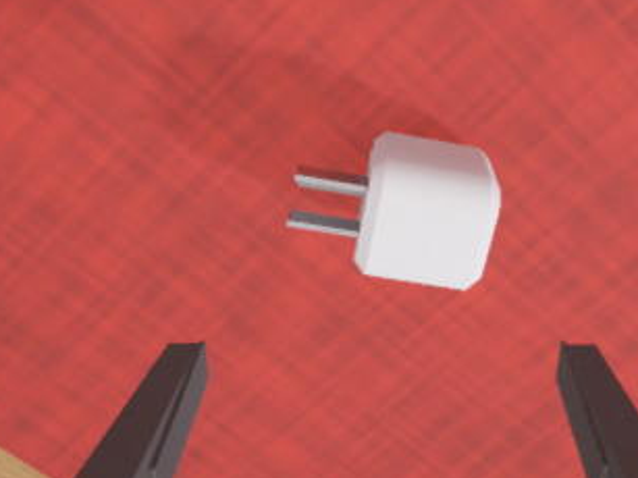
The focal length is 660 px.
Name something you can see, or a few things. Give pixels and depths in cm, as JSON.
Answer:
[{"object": "plug", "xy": [414, 210], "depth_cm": 15.6}]

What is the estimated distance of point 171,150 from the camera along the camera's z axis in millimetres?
191

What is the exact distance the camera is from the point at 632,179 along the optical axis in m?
0.180

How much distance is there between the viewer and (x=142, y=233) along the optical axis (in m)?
0.204

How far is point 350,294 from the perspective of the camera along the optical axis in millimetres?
208

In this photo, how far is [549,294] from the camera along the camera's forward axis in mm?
201

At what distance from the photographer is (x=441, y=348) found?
0.215m
